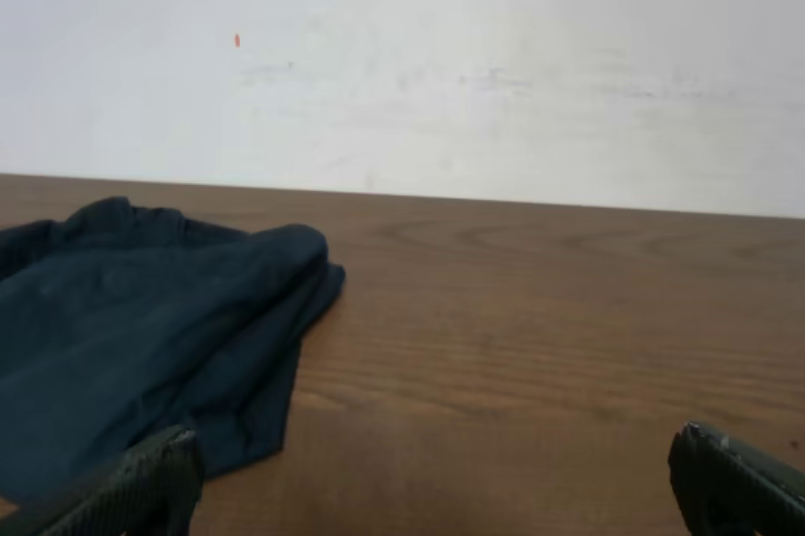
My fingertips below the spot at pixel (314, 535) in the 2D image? no
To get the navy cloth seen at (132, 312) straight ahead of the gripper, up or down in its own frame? down
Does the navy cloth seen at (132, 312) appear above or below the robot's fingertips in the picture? above
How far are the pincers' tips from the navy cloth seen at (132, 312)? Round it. 28 centimetres
